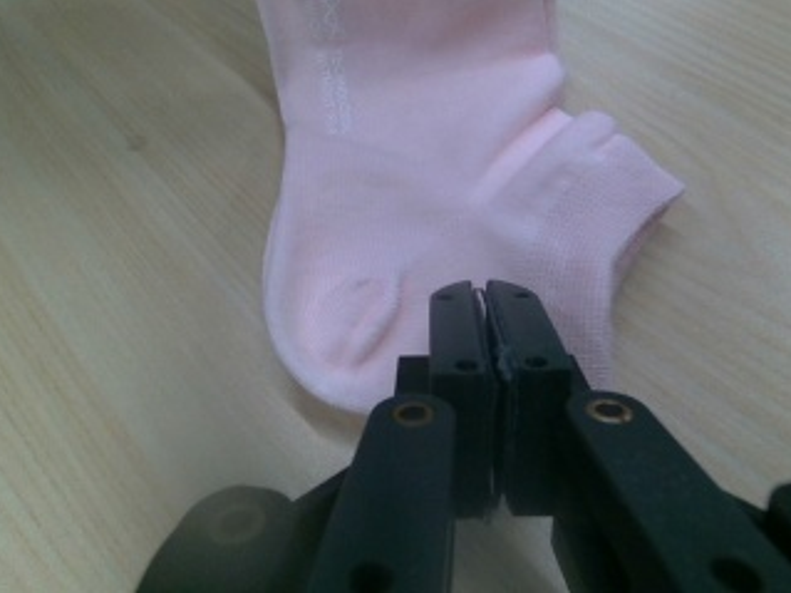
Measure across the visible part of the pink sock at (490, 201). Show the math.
Physical size ≈ 9.4 cm
Opposite edges: (280, 205), (674, 198)
Size in pixels = √((674 - 280)² + (205 - 198)²) = 394 px
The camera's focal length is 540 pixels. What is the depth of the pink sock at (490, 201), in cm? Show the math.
Distance = focal length · physical size / size in pixels = 540 · 9.4 / 394 = 12.9 cm
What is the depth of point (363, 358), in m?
0.104
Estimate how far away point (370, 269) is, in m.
0.119
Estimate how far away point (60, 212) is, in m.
0.144
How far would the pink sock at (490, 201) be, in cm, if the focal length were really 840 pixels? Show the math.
Distance = focal length · physical size / size in pixels = 840 · 9.4 / 394 = 20.0 cm
